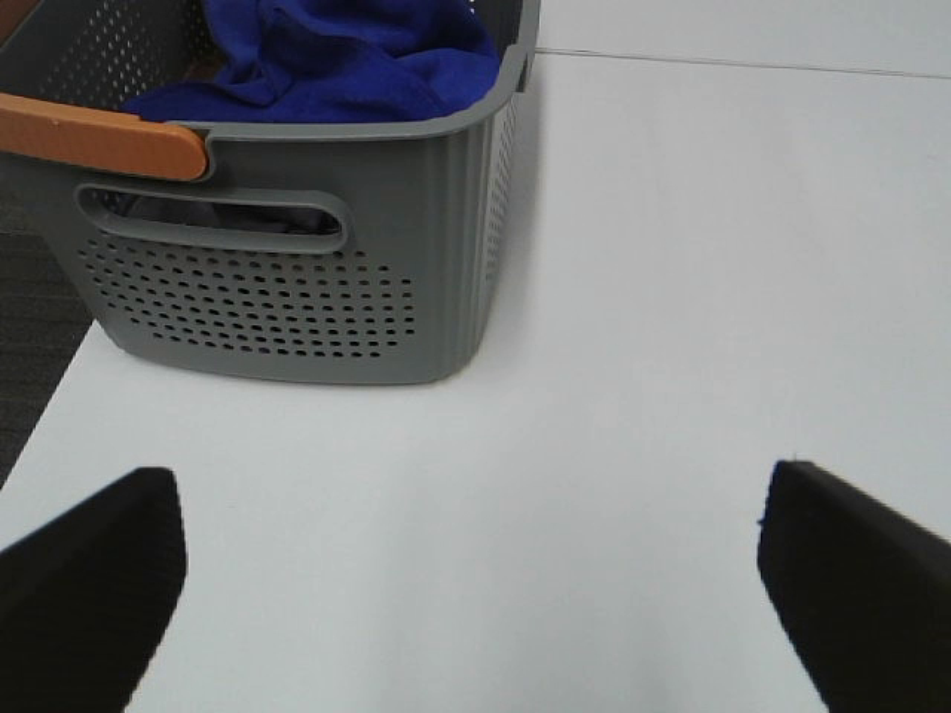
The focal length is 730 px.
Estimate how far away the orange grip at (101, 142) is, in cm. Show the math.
Real span ≈ 2.5 cm
Opposite edges: (97, 170), (107, 111)
Span in pixels = √((107 - 97)² + (170 - 111)²) = 60 px
Distance from the camera = focal length · real span / span in pixels = 730 · 2.5 / 60 = 30.4 cm
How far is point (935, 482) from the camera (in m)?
0.41
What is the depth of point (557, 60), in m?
0.68
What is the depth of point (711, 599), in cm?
36.2
